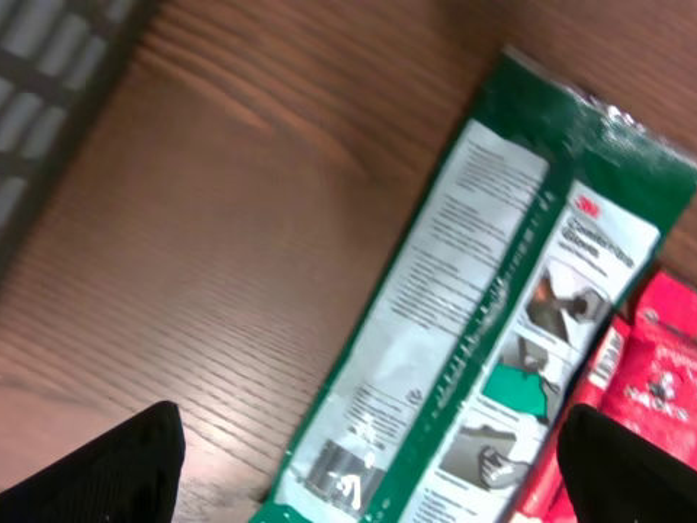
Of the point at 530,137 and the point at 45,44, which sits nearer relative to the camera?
the point at 45,44

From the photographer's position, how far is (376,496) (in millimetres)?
260

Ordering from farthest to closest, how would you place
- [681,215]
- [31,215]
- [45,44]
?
[681,215], [31,215], [45,44]

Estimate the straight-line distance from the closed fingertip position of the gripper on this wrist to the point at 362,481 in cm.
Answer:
18.7

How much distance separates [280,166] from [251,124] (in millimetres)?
29

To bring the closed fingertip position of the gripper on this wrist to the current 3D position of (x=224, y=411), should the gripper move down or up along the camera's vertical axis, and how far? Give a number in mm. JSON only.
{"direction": "down", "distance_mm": 53}

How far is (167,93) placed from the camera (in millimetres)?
269

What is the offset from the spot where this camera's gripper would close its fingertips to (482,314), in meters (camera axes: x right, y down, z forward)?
(0.071, -0.005, 0.162)

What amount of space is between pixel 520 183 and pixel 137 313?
0.751ft

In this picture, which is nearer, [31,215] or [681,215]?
[31,215]

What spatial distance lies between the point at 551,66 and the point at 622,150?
6.6 cm

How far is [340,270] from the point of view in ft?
0.902

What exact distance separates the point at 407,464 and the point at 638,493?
0.208 metres

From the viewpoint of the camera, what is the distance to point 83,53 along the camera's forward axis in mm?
209

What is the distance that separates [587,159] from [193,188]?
22.5cm

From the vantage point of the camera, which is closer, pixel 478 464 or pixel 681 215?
pixel 478 464

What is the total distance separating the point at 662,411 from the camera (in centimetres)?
24.7

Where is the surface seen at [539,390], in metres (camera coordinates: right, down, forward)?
(0.106, 0.071, 0.257)

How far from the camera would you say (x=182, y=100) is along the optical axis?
0.269m

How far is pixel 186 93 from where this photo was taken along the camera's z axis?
26.9 centimetres

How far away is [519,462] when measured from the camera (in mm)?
258

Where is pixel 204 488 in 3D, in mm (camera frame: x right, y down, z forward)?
(-83, 132, 275)

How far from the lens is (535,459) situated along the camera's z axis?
0.258m

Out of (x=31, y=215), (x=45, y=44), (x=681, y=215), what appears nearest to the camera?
(x=45, y=44)

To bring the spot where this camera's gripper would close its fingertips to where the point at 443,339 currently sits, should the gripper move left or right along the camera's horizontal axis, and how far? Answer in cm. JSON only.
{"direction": "right", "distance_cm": 5.0}

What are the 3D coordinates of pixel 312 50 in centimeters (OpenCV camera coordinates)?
(-2.0, -12.1, 27.1)

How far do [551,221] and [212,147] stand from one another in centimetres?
19.6
